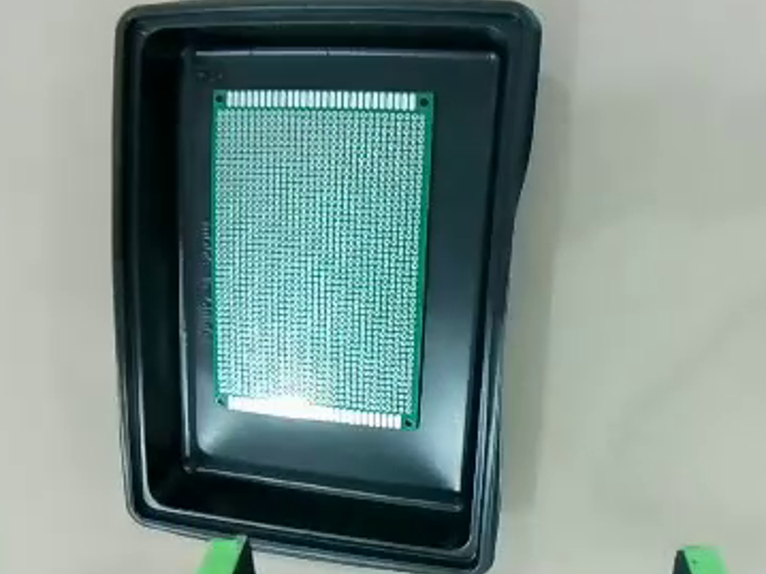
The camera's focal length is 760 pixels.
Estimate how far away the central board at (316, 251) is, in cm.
27.8
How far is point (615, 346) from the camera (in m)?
0.259
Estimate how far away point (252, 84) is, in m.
0.251
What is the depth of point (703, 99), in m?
0.232
